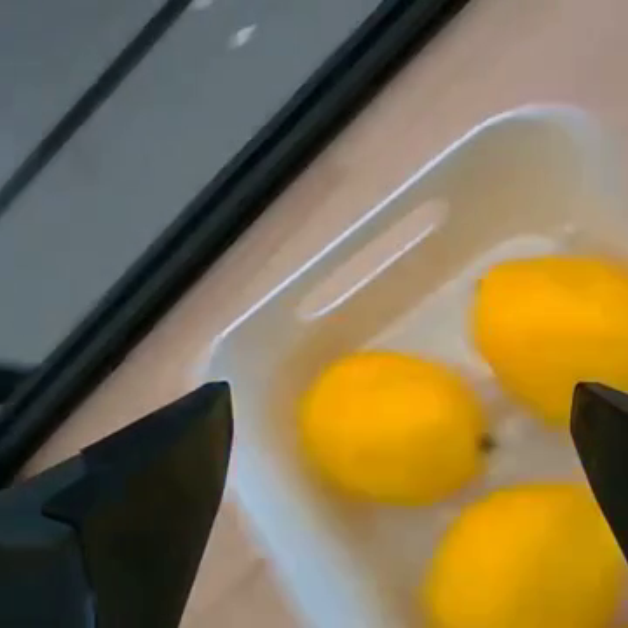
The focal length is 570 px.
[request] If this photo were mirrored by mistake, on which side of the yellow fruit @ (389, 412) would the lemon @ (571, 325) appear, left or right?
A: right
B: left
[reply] B
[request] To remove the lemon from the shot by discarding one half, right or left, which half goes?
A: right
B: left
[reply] A
